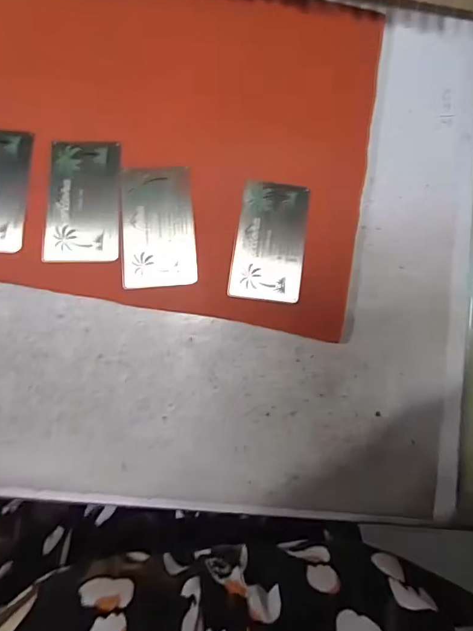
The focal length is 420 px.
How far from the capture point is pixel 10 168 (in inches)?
11.90

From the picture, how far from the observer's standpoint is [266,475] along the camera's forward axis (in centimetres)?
32.4

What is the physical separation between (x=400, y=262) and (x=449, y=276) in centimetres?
4.1

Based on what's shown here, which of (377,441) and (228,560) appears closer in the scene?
(228,560)

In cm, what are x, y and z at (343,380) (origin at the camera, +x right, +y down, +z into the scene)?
(8.0, 4.5, 32.1)

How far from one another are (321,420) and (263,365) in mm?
57

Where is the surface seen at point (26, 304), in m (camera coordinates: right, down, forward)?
(-0.148, -0.012, 0.316)

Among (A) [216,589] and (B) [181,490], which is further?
(B) [181,490]

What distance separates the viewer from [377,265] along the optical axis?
317 millimetres

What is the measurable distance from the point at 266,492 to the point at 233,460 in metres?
0.033

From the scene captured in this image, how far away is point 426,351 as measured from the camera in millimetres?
321

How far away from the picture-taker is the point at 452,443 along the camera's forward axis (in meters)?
0.324

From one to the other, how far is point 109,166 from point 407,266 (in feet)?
0.773

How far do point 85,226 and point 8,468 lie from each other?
0.552 ft

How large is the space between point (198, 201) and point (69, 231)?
0.093 m

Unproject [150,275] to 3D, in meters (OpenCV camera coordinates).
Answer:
(-0.060, -0.031, 0.306)

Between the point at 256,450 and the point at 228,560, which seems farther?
the point at 256,450

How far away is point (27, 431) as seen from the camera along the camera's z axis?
318mm

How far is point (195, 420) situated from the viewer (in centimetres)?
32.1

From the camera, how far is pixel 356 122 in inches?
11.97

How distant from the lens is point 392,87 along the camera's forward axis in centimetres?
30.9
